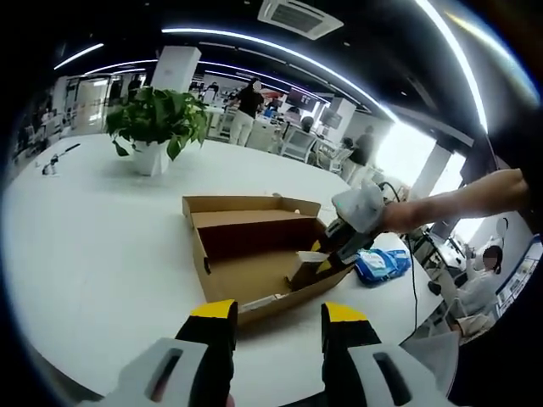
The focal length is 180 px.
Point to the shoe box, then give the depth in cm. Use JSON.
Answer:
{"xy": [246, 271], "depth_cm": 33.9}

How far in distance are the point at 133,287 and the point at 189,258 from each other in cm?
13.1

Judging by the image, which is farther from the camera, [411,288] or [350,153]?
[350,153]

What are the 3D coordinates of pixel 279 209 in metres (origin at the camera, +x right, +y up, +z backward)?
(0.000, 0.031, -0.547)

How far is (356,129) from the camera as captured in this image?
498.5 centimetres

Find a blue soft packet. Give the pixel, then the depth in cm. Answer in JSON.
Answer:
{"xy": [383, 264], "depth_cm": 47.1}

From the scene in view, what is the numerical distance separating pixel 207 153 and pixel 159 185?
0.390 meters

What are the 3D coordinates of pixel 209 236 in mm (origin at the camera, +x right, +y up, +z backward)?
(-119, -29, -290)

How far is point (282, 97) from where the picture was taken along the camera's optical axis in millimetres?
5142

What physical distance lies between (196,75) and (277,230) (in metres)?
6.782

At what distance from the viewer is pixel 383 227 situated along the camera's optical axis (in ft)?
0.886

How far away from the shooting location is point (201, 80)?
4.286 meters

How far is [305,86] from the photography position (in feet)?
16.191

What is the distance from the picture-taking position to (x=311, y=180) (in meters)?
0.963

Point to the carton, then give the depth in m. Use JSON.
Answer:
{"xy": [307, 267], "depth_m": 0.328}

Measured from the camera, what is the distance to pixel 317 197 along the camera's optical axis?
0.796 m

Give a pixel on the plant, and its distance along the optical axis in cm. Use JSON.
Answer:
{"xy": [157, 123], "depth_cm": 34.6}

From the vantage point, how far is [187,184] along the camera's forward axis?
0.512 m

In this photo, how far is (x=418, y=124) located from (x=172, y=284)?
5619 mm

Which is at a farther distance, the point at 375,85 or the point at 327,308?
the point at 375,85

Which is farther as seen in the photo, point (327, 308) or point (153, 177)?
point (153, 177)
